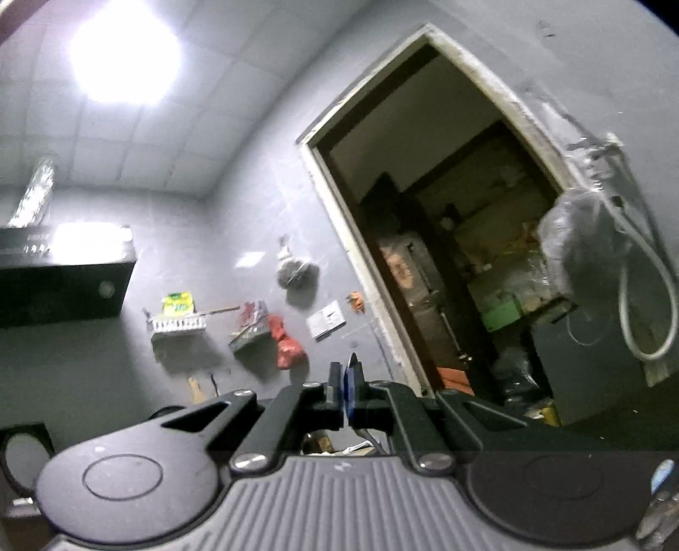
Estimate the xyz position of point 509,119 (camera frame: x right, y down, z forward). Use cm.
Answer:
(49.2, -52.4, 73.8)

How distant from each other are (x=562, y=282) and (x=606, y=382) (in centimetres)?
62.7

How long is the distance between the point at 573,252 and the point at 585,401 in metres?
0.745

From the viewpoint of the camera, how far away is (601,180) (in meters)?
0.462

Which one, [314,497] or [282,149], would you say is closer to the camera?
[314,497]

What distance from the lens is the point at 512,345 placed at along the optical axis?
180.6 centimetres

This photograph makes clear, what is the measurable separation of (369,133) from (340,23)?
2.407ft

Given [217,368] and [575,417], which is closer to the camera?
[575,417]

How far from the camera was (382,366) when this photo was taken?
1.044m

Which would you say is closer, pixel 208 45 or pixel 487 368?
pixel 208 45

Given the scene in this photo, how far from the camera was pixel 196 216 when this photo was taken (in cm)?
166.7

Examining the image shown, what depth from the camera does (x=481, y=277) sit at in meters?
2.000

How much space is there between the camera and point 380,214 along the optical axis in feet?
6.361

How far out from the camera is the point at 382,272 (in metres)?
1.153

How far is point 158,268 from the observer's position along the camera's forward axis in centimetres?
136.9

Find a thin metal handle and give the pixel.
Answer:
(370, 438)

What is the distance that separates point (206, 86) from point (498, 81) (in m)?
1.221

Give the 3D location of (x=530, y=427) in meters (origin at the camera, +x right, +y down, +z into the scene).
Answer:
(0.045, 0.032, 0.062)
